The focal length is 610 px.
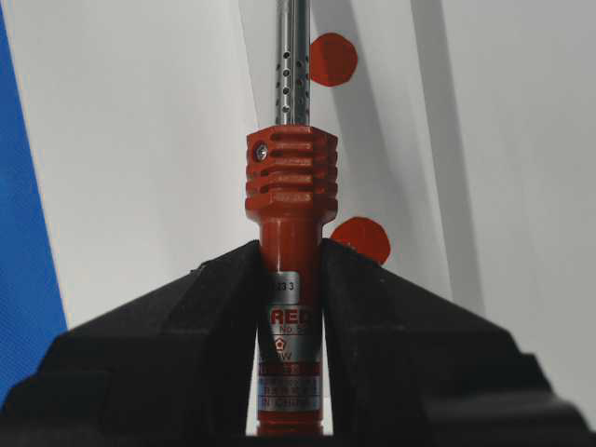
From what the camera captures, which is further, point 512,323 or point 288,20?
point 512,323

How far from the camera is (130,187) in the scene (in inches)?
8.87

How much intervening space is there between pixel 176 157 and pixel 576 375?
166mm

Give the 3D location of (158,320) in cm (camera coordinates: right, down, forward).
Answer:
(-2.0, 1.3, 9.1)

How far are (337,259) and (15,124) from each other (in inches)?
6.27

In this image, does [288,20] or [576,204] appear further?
[576,204]

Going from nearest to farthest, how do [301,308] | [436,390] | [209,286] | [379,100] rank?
[436,390] < [209,286] < [301,308] < [379,100]

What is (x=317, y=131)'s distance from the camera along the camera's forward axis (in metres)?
0.154

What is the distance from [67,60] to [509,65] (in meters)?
0.161

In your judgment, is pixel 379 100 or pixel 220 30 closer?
pixel 379 100

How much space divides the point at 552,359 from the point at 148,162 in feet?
0.538

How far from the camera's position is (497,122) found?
21.5 cm

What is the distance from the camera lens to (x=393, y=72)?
19.7 cm

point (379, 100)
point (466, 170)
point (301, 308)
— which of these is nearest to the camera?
point (301, 308)

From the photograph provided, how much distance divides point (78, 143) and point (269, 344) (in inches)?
4.93

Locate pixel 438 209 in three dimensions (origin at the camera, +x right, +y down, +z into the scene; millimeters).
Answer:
(47, -8, 198)

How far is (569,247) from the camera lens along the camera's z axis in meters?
0.216

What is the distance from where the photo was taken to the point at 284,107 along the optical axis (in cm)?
15.7

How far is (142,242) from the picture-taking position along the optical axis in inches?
8.89

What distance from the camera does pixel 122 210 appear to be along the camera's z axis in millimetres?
226

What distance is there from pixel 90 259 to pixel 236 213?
0.058 m

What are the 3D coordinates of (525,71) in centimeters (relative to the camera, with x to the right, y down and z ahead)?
(8.2, -5.7, 21.4)

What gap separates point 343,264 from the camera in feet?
0.410
